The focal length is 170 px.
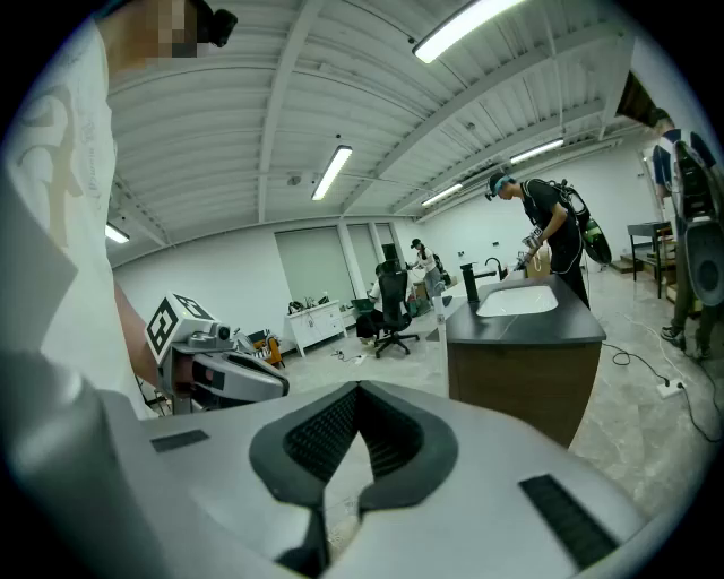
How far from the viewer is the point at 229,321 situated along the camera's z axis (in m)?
2.66

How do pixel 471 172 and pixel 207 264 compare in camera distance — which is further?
pixel 471 172

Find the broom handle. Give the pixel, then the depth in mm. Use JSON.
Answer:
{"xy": [441, 329], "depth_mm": 453}

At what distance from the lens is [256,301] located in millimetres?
2962

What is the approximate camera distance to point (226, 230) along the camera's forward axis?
101.50 inches

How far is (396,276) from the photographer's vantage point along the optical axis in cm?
197.6

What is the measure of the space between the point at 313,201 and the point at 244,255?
1753 mm

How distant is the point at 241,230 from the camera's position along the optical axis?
9.474ft

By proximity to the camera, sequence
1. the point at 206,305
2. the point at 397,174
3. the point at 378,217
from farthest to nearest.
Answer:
the point at 378,217 → the point at 397,174 → the point at 206,305

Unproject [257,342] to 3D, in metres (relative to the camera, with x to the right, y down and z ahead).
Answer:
(-1.768, 0.763, 2.594)

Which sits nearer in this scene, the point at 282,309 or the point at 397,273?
the point at 397,273

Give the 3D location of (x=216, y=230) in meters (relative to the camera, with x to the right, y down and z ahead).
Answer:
(-2.688, -1.244, 2.493)

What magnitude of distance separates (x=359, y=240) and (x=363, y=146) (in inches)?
97.02

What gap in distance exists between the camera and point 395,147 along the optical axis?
2.20m

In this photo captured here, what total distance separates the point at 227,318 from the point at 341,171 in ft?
10.79

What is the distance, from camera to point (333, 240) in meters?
4.00

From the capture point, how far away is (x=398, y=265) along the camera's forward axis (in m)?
1.95

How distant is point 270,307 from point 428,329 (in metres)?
2.87
